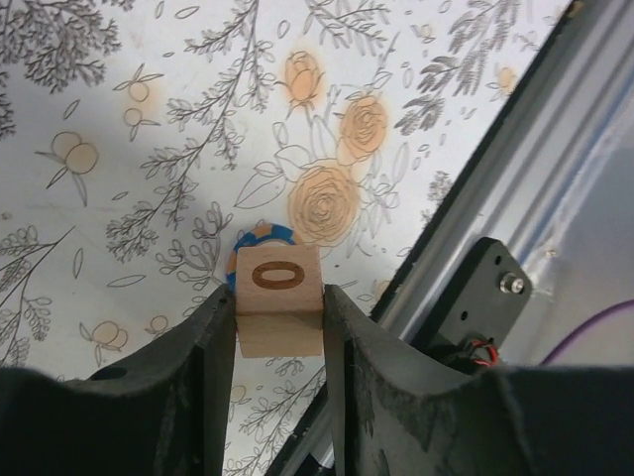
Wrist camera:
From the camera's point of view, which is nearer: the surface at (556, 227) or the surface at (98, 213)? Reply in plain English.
Going with the surface at (98, 213).
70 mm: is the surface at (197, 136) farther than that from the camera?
yes
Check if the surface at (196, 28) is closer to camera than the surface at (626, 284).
yes
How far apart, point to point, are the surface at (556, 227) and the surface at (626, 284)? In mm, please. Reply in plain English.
Somewhere around 153 mm.
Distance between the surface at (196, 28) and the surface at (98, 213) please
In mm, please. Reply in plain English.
Best guess: 75 mm.
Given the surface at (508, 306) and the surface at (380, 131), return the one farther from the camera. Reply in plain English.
The surface at (508, 306) is the farther one.
